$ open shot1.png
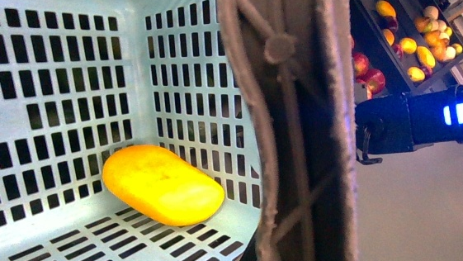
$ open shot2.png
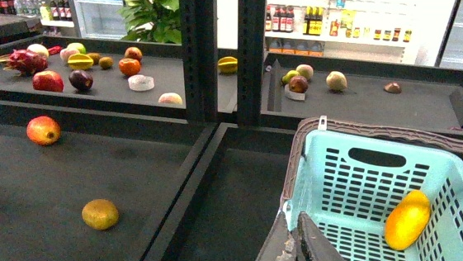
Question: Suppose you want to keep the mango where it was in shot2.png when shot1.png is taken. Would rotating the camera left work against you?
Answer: no

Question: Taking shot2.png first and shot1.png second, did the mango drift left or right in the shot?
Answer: left

